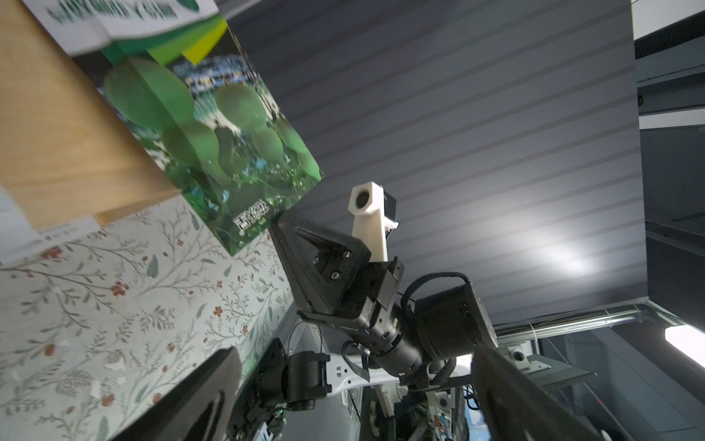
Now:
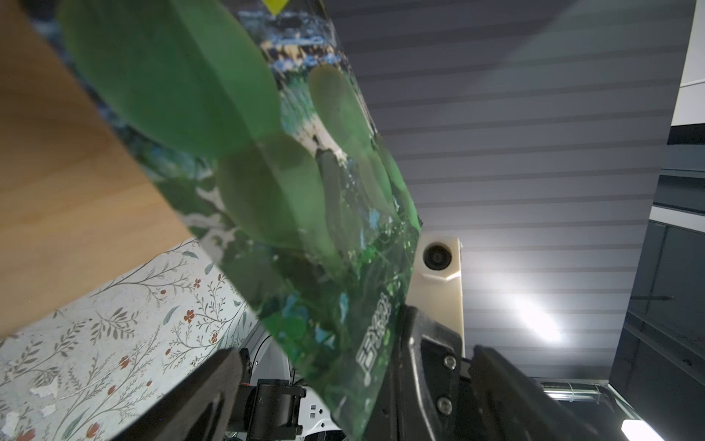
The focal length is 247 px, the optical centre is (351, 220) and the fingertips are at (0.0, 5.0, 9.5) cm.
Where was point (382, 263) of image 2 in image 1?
[264, 186]
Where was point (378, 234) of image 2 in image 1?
[262, 171]
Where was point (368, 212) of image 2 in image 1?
[255, 159]
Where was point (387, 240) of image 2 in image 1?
[271, 175]
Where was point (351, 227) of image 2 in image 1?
[239, 164]
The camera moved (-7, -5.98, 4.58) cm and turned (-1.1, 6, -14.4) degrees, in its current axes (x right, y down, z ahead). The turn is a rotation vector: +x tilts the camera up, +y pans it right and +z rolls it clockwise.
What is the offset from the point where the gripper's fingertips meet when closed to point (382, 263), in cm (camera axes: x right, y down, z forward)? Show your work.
In image 1: (264, 186)
Lens distortion: small
With the camera's turn undone = (264, 186) rotated by (1.1, -6, 14.4) degrees = (246, 155)
Parallax in x = 246 - 382 = -136 px
Pixels from centre = 246 - 351 = -105 px
Depth = (focal length × move right - pixels from centre × move ahead) / parallax = (247 × (-7) - (-105) × 4.58) / (-136) = (-1729 - (-480.9)) / (-136) = -1248.1 / (-136) = 9.2 cm
Right of the camera = (x - centre x) × depth / focal length = (382 - 351) × 9.2 / 247 = 1.2 cm
Down from the camera = (y - centre y) × depth / focal length = (263 - 220) × 9.2 / 247 = 1.6 cm
Offset = (right, down, depth) - fingertips = (1.2, 1.6, 9.2) - (0.0, 5.0, 9.5) = (1.2, -3.4, -0.3) cm
Between the fingers? no
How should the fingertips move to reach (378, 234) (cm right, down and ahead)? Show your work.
In image 1: (262, 171)
Lens distortion: small
With the camera's turn undone = (262, 171) rotated by (1.1, -6, 14.4) degrees = (248, 139)
Parallax in x = 248 - 378 = -130 px
Pixels from centre = 248 - 351 = -103 px
Depth = (focal length × move right - pixels from centre × move ahead) / parallax = (247 × (-7) - (-103) × 4.58) / (-130) = (-1729 - (-471.74)) / (-130) = -1257.26 / (-130) = 9.7 cm
Right of the camera = (x - centre x) × depth / focal length = (378 - 351) × 9.7 / 247 = 1.1 cm
Down from the camera = (y - centre y) × depth / focal length = (234 - 220) × 9.7 / 247 = 0.5 cm
Offset = (right, down, depth) - fingertips = (1.1, 0.5, 9.7) - (0.0, 5.0, 9.5) = (1.1, -4.5, 0.2) cm
Between the fingers? no
